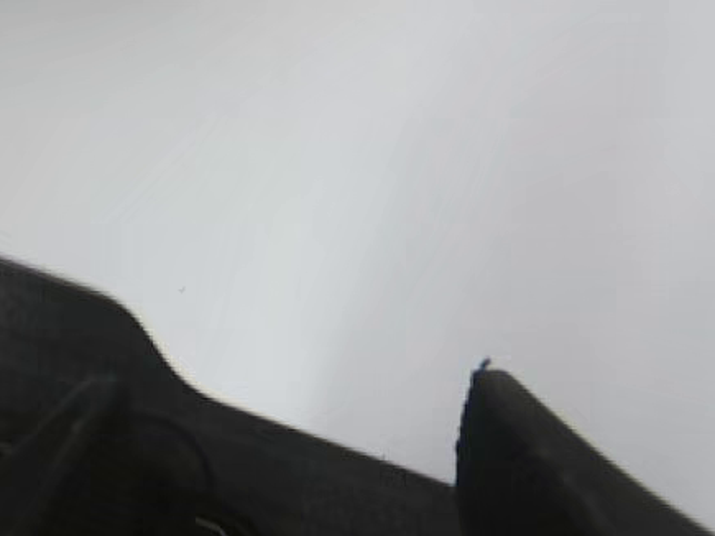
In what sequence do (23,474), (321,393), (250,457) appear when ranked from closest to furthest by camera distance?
(23,474) < (321,393) < (250,457)

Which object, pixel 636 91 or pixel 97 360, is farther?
pixel 97 360

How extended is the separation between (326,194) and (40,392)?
72.9 cm

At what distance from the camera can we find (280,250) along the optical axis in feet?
1.031

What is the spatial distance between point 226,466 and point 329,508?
0.127m

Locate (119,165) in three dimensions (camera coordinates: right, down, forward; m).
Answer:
(-0.097, -0.042, 0.324)

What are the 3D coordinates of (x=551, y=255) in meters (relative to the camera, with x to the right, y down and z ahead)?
(0.073, -0.005, 0.312)

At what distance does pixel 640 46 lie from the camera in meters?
0.335

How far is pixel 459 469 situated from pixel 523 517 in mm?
27

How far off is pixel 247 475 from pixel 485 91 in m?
0.679

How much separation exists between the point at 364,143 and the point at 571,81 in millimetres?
86

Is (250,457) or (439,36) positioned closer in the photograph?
(439,36)

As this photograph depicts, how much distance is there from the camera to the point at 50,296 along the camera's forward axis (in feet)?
3.127

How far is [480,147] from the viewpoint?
0.324 meters

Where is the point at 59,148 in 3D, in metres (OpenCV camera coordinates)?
(-0.122, -0.049, 0.326)

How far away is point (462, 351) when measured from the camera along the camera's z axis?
0.303 metres

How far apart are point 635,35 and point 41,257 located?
25.4 cm

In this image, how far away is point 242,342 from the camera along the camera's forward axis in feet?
1.001

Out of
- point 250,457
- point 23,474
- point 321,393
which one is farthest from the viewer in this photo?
point 250,457

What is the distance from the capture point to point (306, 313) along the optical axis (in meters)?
0.308

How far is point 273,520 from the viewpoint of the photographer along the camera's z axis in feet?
2.951

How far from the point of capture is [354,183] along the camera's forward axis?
32.1 centimetres

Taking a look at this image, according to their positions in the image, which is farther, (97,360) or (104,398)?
(97,360)
